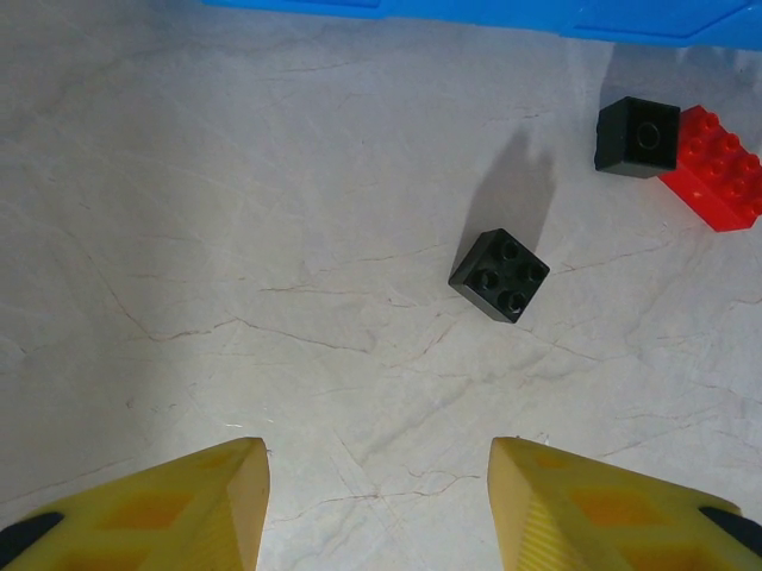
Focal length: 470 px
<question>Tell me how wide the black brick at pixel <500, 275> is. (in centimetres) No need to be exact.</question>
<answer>4</answer>
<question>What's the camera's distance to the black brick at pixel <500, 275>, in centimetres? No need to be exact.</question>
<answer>21</answer>
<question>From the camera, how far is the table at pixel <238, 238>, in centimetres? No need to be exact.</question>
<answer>20</answer>
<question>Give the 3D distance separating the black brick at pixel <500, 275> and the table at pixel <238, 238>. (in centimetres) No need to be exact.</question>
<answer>12</answer>
